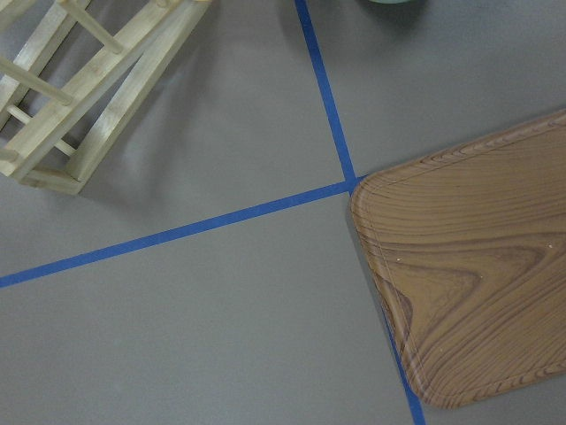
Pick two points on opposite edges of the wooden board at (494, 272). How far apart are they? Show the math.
Real size ≈ 21.0 cm
Edges: (454, 149), (531, 382)
Apparent size = sqrt((531 - 454)^2 + (382 - 149)^2) = 245 px
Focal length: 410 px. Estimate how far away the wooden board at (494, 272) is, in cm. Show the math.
Depth = focal length * real size / apparent size = 410 * 21.0 / 245 = 35.1 cm
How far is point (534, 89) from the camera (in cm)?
36.8
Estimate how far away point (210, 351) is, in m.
0.379
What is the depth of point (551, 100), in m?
0.366
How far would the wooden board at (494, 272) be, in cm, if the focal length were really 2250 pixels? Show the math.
Depth = focal length * real size / apparent size = 2250 * 21.0 / 245 = 192.9 cm
